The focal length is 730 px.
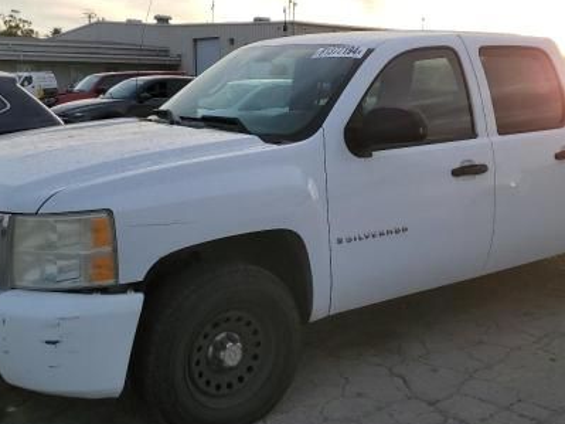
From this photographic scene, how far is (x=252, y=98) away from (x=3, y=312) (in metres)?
1.90

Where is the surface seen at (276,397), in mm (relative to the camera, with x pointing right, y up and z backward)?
(-28, -929, -3631)

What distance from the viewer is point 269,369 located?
3567 mm

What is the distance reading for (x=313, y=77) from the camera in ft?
13.3

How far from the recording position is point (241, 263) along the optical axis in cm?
344

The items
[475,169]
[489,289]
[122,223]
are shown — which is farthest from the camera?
[489,289]

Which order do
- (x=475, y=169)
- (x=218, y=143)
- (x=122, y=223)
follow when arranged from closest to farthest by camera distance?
(x=122, y=223) → (x=218, y=143) → (x=475, y=169)

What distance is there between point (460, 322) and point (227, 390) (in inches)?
83.6

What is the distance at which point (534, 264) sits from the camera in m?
6.34

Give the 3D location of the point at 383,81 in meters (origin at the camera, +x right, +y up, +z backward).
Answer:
(0.55, 0.71, -3.99)

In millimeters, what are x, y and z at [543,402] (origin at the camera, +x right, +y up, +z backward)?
(1385, -1008, -3788)

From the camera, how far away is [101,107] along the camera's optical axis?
12.7 m

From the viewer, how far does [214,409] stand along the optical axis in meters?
3.40

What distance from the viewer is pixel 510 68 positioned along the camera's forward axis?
4.62 m

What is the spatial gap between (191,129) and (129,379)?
137 cm

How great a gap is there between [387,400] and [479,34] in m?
2.32

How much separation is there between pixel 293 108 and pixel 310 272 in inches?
35.1

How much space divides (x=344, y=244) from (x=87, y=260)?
1.32m

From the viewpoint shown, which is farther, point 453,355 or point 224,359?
point 453,355

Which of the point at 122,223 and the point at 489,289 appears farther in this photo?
the point at 489,289

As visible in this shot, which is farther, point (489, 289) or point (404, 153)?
point (489, 289)

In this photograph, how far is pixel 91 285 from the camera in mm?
2984

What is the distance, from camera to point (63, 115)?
12.3m
